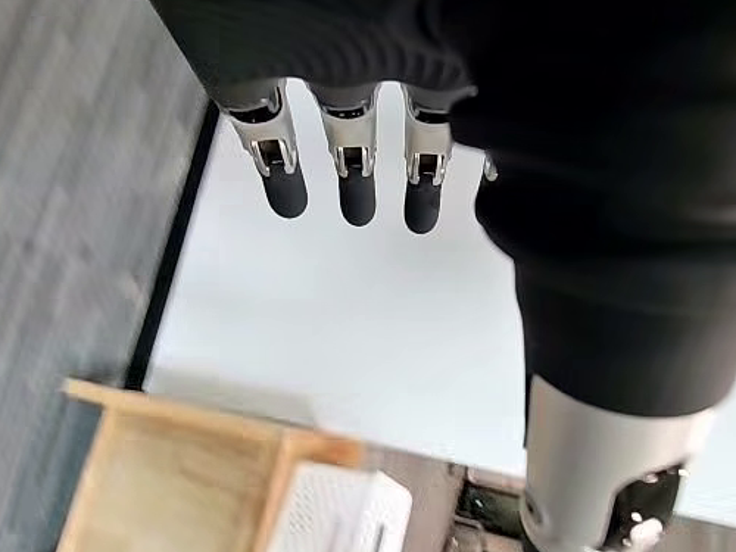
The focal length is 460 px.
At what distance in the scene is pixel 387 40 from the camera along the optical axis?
73 mm

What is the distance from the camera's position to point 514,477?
0.522 m

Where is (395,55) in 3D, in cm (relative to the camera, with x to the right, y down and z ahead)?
(0.5, -3.5, 7.6)

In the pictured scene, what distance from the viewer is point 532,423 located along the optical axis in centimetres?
7.6

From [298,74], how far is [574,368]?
0.231 feet

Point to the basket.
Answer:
(327, 548)

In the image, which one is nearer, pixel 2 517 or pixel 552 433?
pixel 552 433

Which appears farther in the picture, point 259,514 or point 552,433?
point 259,514

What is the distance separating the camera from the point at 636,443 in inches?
2.50

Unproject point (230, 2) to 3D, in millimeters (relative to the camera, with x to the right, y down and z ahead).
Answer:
(-20, -41, 74)

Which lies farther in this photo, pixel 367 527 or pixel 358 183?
pixel 367 527

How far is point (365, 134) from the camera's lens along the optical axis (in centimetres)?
14.3

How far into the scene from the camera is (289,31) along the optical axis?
0.253 ft

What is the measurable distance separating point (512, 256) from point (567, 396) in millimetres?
23

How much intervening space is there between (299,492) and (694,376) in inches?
20.69

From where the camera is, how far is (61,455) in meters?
0.617

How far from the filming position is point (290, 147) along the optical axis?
0.157 meters

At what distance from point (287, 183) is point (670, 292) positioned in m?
0.138
